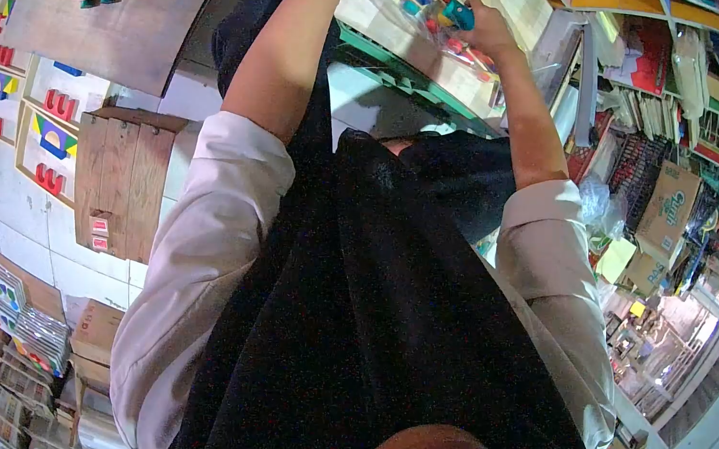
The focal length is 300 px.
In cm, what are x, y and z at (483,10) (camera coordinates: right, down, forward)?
(19.0, -32.2, 33.2)

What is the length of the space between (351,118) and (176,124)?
0.478 metres

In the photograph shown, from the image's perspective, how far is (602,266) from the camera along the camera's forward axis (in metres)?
1.112

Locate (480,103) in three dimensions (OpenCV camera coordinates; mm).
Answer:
(265, -261, 565)

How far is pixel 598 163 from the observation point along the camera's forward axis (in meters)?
0.813

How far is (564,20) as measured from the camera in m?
0.464

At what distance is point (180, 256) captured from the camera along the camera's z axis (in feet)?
0.578

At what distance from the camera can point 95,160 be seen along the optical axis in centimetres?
49.5

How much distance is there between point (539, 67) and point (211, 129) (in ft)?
2.254

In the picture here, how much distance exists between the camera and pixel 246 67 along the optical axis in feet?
0.751

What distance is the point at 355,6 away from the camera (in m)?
0.403

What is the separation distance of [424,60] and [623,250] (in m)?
1.518

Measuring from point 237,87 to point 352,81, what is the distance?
604 mm

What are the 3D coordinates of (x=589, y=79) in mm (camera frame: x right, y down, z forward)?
(495, -303, 429)

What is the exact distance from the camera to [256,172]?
23.8cm

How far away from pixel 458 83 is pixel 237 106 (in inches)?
18.38

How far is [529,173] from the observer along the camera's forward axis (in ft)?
1.035

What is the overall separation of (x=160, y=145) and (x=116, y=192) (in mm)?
187
